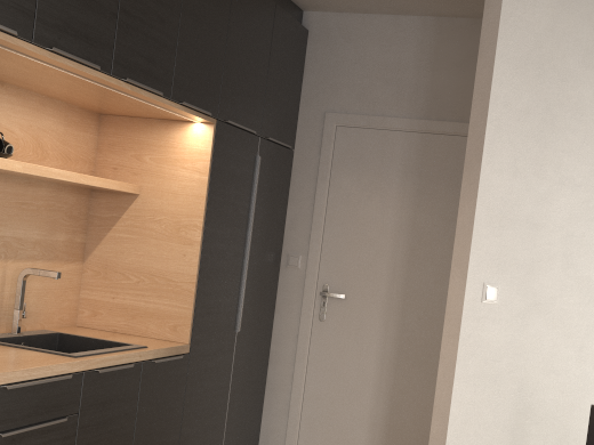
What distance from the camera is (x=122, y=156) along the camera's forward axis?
4.81 meters

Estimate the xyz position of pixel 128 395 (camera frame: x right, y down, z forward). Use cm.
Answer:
(-69, 71, 410)

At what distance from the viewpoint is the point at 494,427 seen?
4023 mm

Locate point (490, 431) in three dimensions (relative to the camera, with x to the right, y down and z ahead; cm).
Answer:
(77, 83, 402)

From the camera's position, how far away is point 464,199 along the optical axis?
401 cm

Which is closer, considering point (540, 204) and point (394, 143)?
point (540, 204)

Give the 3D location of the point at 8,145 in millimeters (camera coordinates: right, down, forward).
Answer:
(-1095, -292, 3834)

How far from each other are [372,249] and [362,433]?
1032mm

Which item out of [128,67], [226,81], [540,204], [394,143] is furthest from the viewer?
[394,143]

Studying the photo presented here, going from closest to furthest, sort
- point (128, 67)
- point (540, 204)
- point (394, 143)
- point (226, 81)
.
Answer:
point (128, 67), point (540, 204), point (226, 81), point (394, 143)

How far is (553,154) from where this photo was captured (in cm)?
410

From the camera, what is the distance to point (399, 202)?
5.65 m

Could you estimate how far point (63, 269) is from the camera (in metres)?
4.66

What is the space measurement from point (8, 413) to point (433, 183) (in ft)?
9.86

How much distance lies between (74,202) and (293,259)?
5.01 ft

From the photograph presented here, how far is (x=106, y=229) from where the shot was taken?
15.8ft

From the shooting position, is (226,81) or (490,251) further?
(226,81)

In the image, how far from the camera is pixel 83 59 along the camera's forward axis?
11.4ft

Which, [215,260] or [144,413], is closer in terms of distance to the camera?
[144,413]

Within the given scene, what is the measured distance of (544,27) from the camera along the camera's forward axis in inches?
159

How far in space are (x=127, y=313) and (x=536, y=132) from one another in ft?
6.68

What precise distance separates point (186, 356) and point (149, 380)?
39cm

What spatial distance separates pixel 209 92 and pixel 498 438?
196cm
